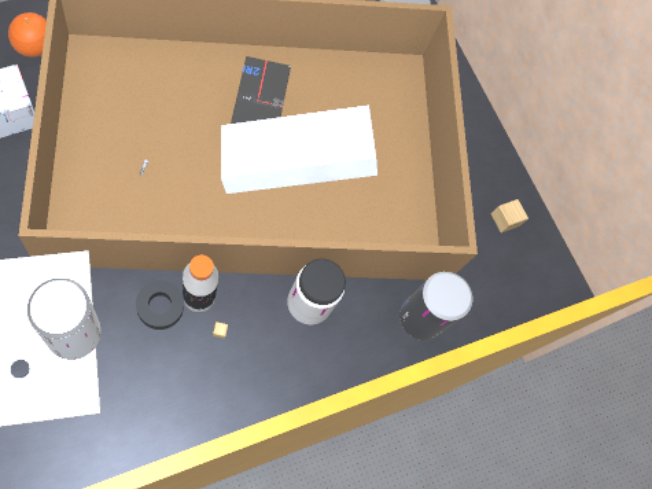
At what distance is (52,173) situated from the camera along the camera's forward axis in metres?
1.082

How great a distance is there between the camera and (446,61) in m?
1.149

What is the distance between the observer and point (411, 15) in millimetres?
1168

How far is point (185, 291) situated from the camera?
3.252 feet

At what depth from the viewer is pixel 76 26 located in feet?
3.770

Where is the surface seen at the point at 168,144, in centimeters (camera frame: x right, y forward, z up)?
(-24.2, 113.1, 15.2)

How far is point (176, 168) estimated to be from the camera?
112.0cm

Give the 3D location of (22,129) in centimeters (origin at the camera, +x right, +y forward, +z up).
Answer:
(-45.8, 109.5, 17.3)

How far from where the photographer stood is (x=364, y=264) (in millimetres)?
1061

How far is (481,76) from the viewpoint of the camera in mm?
1719

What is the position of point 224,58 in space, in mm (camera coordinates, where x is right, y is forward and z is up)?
(-164, 1201, 301)

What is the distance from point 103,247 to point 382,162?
0.455 m

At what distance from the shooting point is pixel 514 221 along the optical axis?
1.156 m

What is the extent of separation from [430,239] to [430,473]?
0.856 meters
